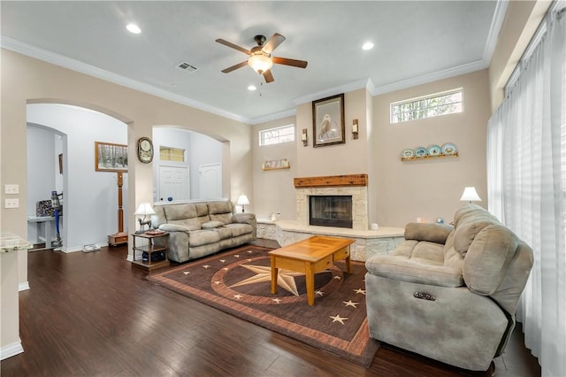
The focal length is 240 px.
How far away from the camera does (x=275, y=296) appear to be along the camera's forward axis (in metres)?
2.80

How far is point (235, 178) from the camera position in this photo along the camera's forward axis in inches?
255

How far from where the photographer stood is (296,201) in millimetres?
5672

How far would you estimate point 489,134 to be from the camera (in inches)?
142

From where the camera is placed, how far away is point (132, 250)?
176 inches

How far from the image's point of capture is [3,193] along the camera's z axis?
308 centimetres

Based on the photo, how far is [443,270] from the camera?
171 cm

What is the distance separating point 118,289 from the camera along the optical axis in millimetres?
3115

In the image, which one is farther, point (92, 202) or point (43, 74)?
point (92, 202)

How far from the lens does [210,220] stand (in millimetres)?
5570

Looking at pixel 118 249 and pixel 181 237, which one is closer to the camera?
pixel 181 237

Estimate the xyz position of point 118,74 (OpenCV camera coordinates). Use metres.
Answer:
(-2.88, -1.98, 4.15)

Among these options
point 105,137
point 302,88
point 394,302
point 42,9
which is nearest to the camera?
point 394,302

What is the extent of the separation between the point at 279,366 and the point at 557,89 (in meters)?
2.62

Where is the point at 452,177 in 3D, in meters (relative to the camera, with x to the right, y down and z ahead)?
(3.03, -0.20, 4.26)

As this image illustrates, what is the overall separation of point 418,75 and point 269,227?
4.54 meters

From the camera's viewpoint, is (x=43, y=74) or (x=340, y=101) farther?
(x=340, y=101)

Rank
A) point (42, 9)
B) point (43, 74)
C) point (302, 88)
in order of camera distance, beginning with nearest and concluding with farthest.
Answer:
1. point (42, 9)
2. point (43, 74)
3. point (302, 88)

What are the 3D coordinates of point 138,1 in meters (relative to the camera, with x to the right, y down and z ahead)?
(-1.57, -2.03, 2.58)

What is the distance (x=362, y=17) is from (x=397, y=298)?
3.09m

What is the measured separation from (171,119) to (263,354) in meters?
4.75

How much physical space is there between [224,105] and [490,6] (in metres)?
4.86

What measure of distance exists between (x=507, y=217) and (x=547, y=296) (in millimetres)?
1428
